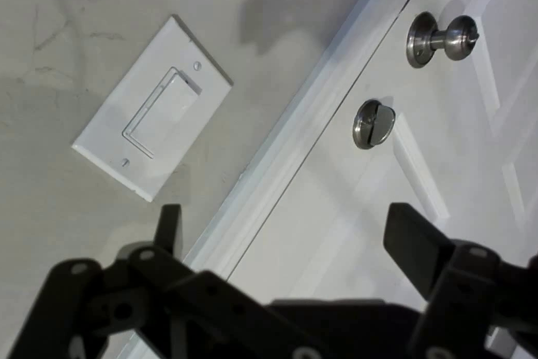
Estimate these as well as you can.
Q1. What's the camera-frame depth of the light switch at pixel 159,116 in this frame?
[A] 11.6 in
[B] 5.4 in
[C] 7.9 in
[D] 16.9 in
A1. A

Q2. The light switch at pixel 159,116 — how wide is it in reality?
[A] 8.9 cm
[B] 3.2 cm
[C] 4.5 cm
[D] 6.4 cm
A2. B

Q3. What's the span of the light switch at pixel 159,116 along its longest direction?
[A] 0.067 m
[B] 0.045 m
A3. A

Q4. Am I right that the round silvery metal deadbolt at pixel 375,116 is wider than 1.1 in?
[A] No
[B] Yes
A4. B

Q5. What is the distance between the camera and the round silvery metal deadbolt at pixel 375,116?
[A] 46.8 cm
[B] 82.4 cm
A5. A

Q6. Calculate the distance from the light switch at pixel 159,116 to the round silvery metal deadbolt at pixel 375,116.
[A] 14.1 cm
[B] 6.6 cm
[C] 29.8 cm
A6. C

